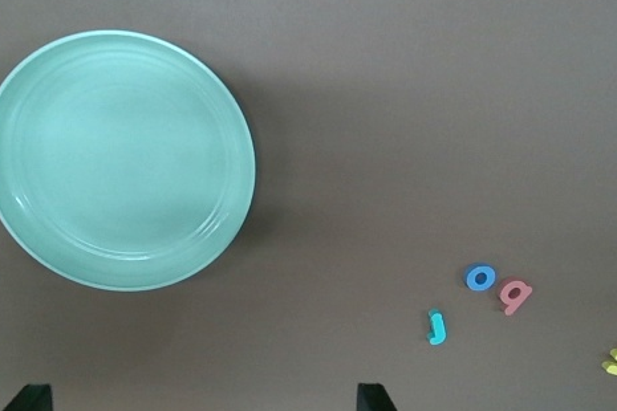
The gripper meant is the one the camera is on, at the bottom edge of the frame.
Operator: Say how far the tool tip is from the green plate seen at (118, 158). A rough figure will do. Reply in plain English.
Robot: I estimate 262 mm.
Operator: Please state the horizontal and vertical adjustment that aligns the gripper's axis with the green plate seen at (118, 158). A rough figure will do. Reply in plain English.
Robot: You'd move 82 mm to the left and 74 mm up.
